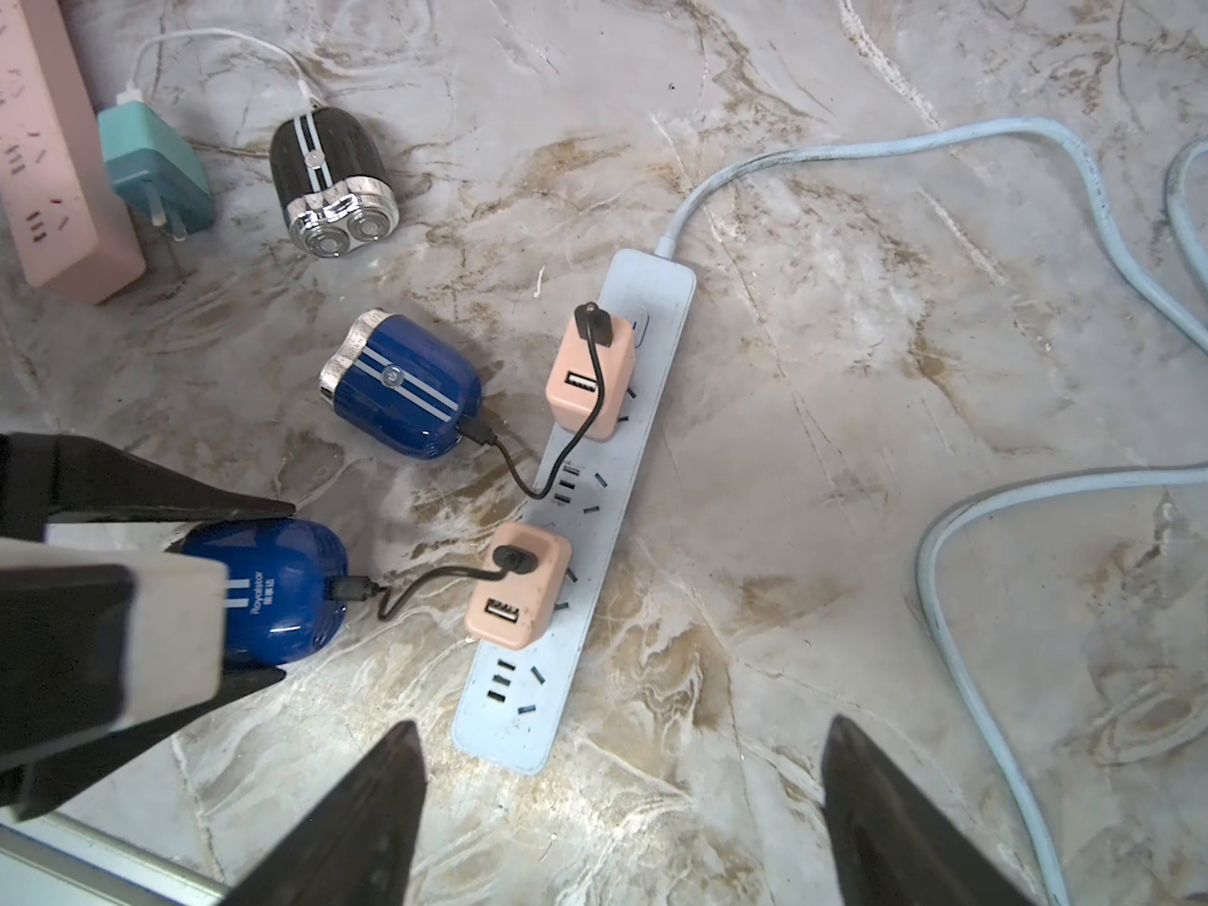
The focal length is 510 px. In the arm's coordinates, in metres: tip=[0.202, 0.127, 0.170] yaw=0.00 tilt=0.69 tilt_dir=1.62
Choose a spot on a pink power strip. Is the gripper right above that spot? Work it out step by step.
Pink power strip: pixel (37, 143)
Spot straight below the gripper: (638, 646)
Error right in the picture ≈ -0.321 m
Error up in the picture ≈ 0.237 m
Picture right, in the arm's axes = (cos(yaw), sin(yaw)) = (cos(0.00), sin(0.00)) = (1.000, 0.000)
Picture up, in the arm's axes = (-sin(yaw), cos(yaw)) = (0.000, 1.000)
Move = error right * picture right + error up * picture up = -0.321 * (1.000, 0.000) + 0.237 * (0.000, 1.000) = (-0.321, 0.237) m
New position = tip + move = (0.202, 0.127) + (-0.321, 0.237) = (-0.119, 0.364) m
Distance to move = sqrt((-0.321)^2 + 0.237^2) = 0.399 m
Lined up (within 0.02 m)? 0.399 >= 0.02, so no
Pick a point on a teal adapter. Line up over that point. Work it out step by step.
Teal adapter: pixel (157, 178)
Spot straight below the gripper: (638, 646)
Error right in the picture ≈ -0.246 m
Error up in the picture ≈ 0.213 m
Picture right, in the arm's axes = (cos(yaw), sin(yaw)) = (cos(0.00), sin(0.00)) = (1.000, 0.000)
Picture up, in the arm's axes = (-sin(yaw), cos(yaw)) = (0.000, 1.000)
Move = error right * picture right + error up * picture up = -0.246 * (1.000, 0.000) + 0.213 * (0.000, 1.000) = (-0.246, 0.213) m
New position = tip + move = (0.202, 0.127) + (-0.246, 0.213) = (-0.044, 0.340) m
Distance to move = sqrt((-0.246)^2 + 0.213^2) = 0.325 m
Lined up to begin with (within 0.02 m)? 0.325 >= 0.02, so no
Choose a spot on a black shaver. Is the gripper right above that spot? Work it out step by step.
Black shaver: pixel (331, 185)
Spot straight below the gripper: (638, 646)
Error right in the picture ≈ -0.156 m
Error up in the picture ≈ 0.209 m
Picture right, in the arm's axes = (cos(yaw), sin(yaw)) = (cos(0.00), sin(0.00)) = (1.000, 0.000)
Picture up, in the arm's axes = (-sin(yaw), cos(yaw)) = (0.000, 1.000)
Move = error right * picture right + error up * picture up = -0.156 * (1.000, 0.000) + 0.209 * (0.000, 1.000) = (-0.156, 0.209) m
New position = tip + move = (0.202, 0.127) + (-0.156, 0.209) = (0.046, 0.336) m
Distance to move = sqrt((-0.156)^2 + 0.209^2) = 0.261 m
Lined up (within 0.02 m)? 0.261 >= 0.02, so no
